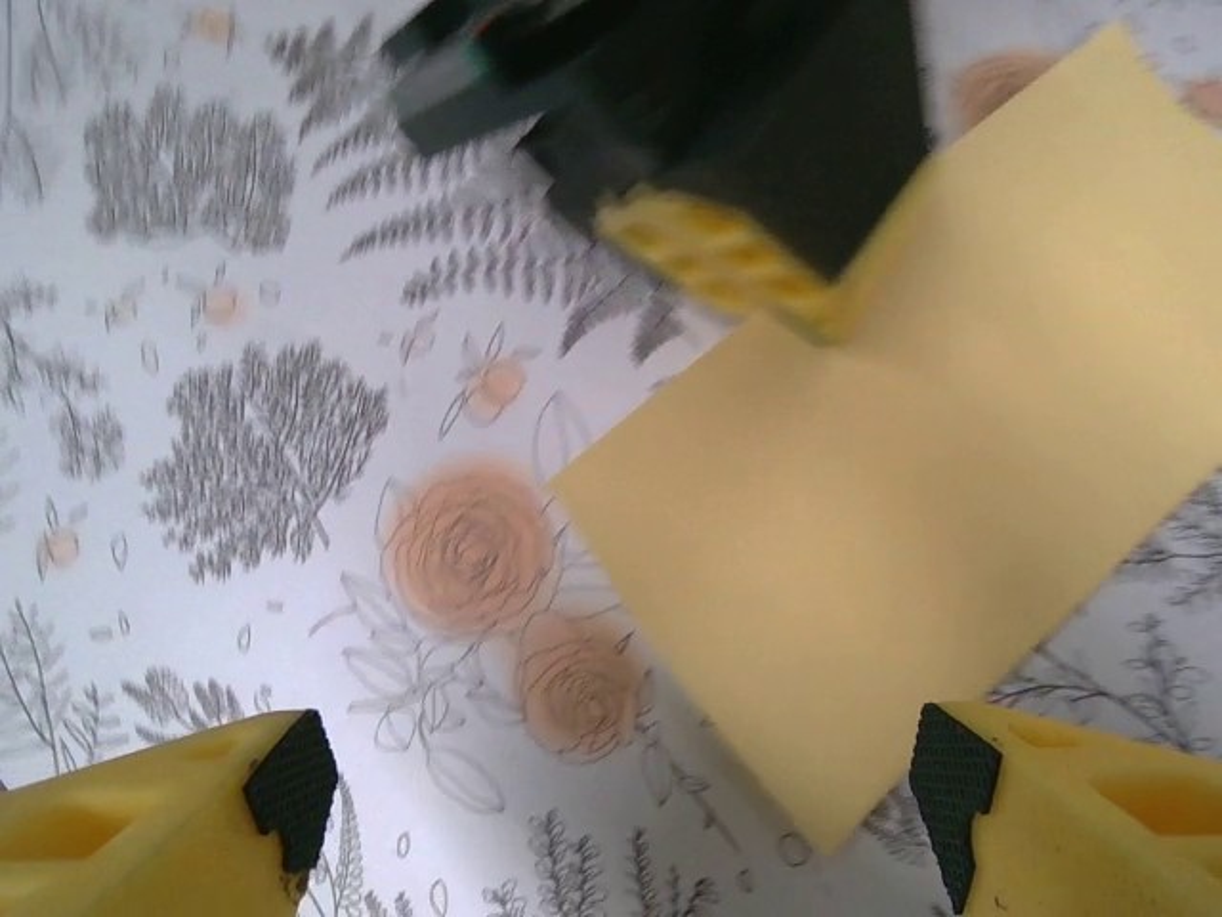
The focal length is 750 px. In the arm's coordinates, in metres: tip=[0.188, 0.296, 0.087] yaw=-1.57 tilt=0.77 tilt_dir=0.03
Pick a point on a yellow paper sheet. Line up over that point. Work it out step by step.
Yellow paper sheet: pixel (842, 533)
Spot straight below the gripper: (633, 731)
Offset right in the image ≈ 0.050 m
Offset up in the image ≈ 0.042 m
Image right, in the arm's axes = (cos(yaw), sin(yaw)) = (cos(-1.57), sin(-1.57)) = (0.001, -1.000)
Image up, in the arm's axes = (-sin(yaw), cos(yaw)) = (1.000, 0.001)
Move = offset right · image right + offset up · image up = 0.050 · (0.001, -1.000) + 0.042 · (1.000, 0.001) = (0.042, -0.050) m
Goal = tip + move = (0.188, 0.296) + (0.042, -0.050) = (0.230, 0.246) m
Length of the move = √(0.042² + (-0.050)²) = 0.065 m
Lined up to begin with (within 0.02 m)? 0.065 ≥ 0.02, so no
